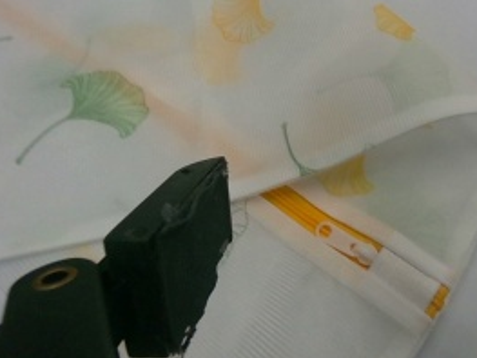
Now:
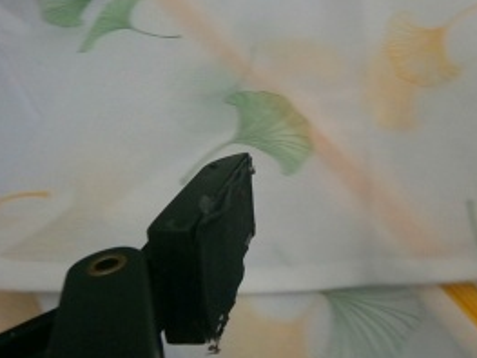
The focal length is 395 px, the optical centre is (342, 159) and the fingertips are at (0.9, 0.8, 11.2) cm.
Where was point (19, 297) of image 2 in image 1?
out of view
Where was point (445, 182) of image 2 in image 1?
[263, 113]
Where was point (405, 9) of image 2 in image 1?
out of view
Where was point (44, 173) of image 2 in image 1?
out of view
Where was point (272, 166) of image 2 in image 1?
[110, 132]
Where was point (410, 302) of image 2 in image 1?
[238, 215]
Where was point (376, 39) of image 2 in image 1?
[204, 12]
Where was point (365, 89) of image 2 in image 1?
[195, 54]
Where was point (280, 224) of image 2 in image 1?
[116, 178]
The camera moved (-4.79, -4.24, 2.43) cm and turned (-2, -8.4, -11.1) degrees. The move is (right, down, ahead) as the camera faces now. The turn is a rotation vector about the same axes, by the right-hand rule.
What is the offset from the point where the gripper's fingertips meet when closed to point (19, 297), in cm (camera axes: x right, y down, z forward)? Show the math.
Same point in image 1: out of view, so can't triangulate
Depth by eye ≈ 15.5 cm
Right of the camera ≈ -12.9 cm
Down from the camera ≈ 5.5 cm
From the fingertips = (right, down, depth) - fingertips = (-12.9, 5.5, 15.5) - (0.9, 0.8, 11.2) = (-13.8, 4.7, 4.3) cm
Between the fingers? no
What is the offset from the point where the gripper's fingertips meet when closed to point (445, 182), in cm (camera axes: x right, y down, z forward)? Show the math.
Same point in image 1: (263, 113)
Lens distortion: small
Corrected for the turn = (263, 113) rotated by (2, 8.4, 11.1) degrees = (333, 91)
Parallax in x = 333 - 445 = -112 px
Pixels from centre = 333 - 342 = -9 px
Depth = (focal length × move right - pixels from centre × move ahead) / parallax = (395 × (-4.79) - (-9) × 2.43) / (-112) = (-1892.05 - (-21.87)) / (-112) = -1870.18 / (-112) = 16.7 cm
Right of the camera = (x - centre x) × depth / focal length = (445 - 342) × 16.7 / 395 = 4.4 cm
Down from the camera = (y - centre y) × depth / focal length = (182 - 159) × 16.7 / 395 = 1.0 cm
From the fingertips = (right, down, depth) - fingertips = (4.4, 1.0, 16.7) - (0.9, 0.8, 11.2) = (3.5, 0.2, 5.5) cm
Between the fingers? no
